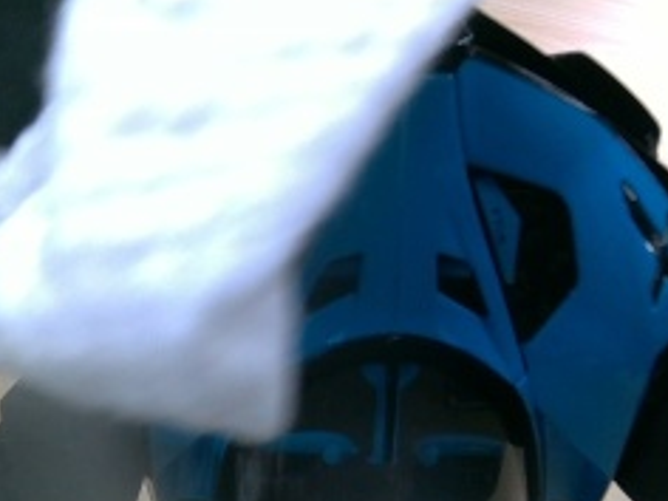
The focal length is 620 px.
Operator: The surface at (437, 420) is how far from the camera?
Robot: 66mm
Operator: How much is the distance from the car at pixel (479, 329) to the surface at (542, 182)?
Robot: 16mm
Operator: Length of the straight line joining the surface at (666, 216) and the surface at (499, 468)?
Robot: 32mm
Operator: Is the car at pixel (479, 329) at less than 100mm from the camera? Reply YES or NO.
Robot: YES
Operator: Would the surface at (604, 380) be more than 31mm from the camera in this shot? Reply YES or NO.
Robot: YES
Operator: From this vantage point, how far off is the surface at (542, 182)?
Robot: 61mm
